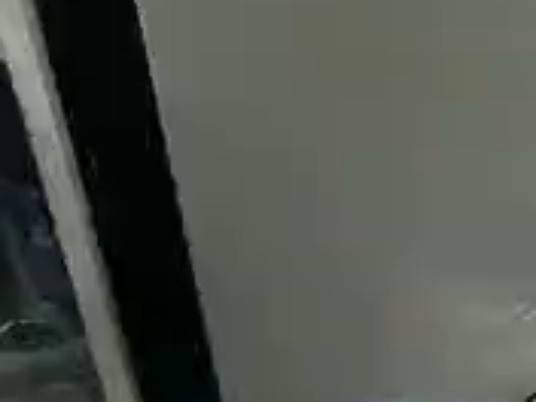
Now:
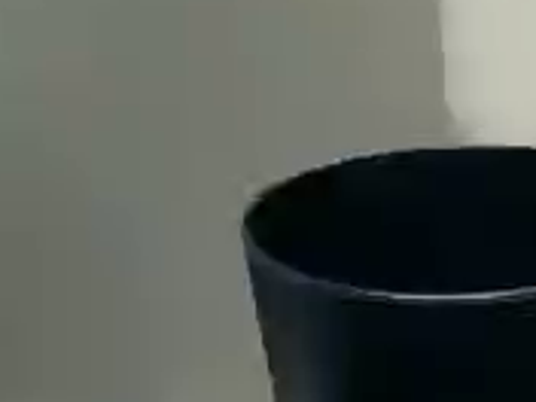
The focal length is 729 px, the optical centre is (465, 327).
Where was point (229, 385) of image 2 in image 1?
[438, 376]
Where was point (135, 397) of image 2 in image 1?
[361, 390]
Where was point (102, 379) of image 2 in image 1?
[336, 373]
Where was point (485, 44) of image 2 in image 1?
out of view
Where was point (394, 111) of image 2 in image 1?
out of view
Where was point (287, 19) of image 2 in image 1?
out of view
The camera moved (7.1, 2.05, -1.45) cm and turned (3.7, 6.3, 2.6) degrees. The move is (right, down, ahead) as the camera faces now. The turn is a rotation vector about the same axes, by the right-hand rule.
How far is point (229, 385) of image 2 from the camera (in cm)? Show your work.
In image 1: (438, 376)
Lens distortion: small
With the camera's turn undone = (438, 376) rotated by (-3.7, -6.3, -2.6) degrees = (360, 427)
Shift in x = 360 - 229 = 131 px
Pixels from centre = 360 - 465 = -105 px
Depth = (focal length × move right - pixels from centre × move ahead) / shift = (729 × 7.1 - (-105) × (-1.45)) / 131 = (5175.9 - 152.25) / 131 = 5023.65 / 131 = 38.3 cm
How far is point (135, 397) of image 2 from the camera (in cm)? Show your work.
In image 1: (361, 390)
Lens distortion: small
With the camera's turn undone = (361, 390) rotated by (-3.7, -6.3, -2.6) degrees = (281, 446)
Shift in x = 281 - 135 = 146 px
Pixels from centre = 281 - 465 = -184 px
Depth = (focal length × move right - pixels from centre × move ahead) / shift = (729 × 7.1 - (-184) × (-1.45)) / 146 = (5175.9 - 266.8) / 146 = 4909.1 / 146 = 33.6 cm
